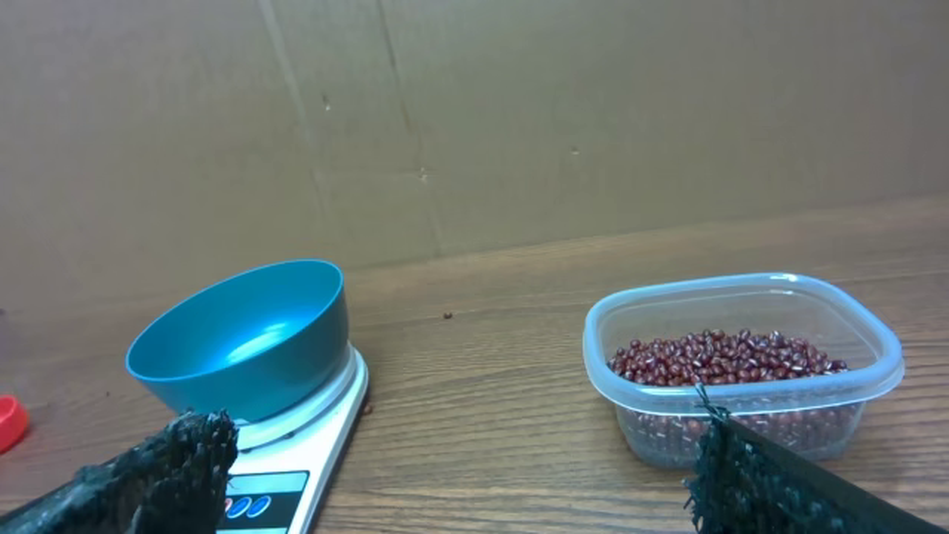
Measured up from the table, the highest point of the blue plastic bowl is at 10 cm.
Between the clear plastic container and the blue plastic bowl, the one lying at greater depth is the blue plastic bowl.
